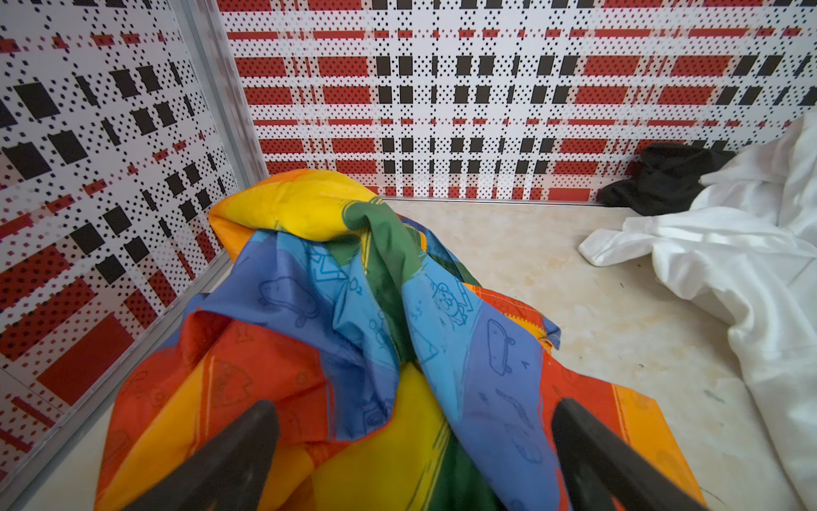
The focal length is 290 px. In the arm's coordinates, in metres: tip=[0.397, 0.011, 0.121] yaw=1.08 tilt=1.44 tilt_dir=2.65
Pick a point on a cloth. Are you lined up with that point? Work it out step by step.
Cloth: at (733, 252)
Going straight down, the gripper lands at: (414, 483)
Offset right in the picture ≈ 0.263 m
Offset up in the picture ≈ 0.140 m
Picture right, in the arm's axes = (cos(yaw), sin(yaw)) = (cos(1.08), sin(1.08)) = (0.471, 0.882)
Picture up, in the arm's axes = (-sin(yaw), cos(yaw)) = (-0.882, 0.471)
Move = offset right · picture right + offset up · picture up = 0.263 · (0.471, 0.882) + 0.140 · (-0.882, 0.471) = (0.000, 0.298) m
Goal = tip + move = (0.397, 0.011) + (0.000, 0.298) = (0.397, 0.309) m
Distance to move = √(0.000² + 0.298²) = 0.298 m
Lined up (within 0.02 m)? 0.298 ≥ 0.02, so no
